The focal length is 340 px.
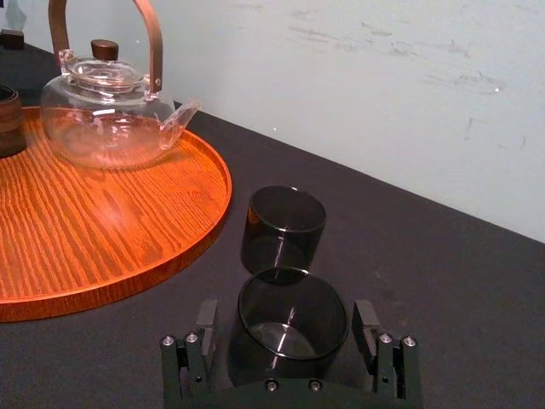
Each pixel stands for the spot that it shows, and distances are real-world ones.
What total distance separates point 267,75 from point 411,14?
207 mm

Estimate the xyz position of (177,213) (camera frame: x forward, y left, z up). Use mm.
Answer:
(328, 95, -4)

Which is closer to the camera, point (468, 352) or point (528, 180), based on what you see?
point (468, 352)

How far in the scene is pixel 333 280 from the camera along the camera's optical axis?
297 millimetres

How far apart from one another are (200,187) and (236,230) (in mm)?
75

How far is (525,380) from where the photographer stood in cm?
24.7

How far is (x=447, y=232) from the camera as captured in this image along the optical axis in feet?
1.308

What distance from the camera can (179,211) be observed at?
33.0 centimetres

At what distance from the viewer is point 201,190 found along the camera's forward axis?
368mm

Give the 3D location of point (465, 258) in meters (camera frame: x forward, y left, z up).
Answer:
(0.361, -0.207, -0.053)

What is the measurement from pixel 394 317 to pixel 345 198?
0.176 meters

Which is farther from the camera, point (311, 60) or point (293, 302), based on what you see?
point (311, 60)

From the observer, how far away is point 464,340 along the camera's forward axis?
0.268 meters

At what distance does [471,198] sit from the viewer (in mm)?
449

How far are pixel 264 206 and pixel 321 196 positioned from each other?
0.132 m

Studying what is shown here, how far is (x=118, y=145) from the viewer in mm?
349

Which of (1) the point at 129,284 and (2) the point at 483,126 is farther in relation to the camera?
(2) the point at 483,126

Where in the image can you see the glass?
(292, 317)
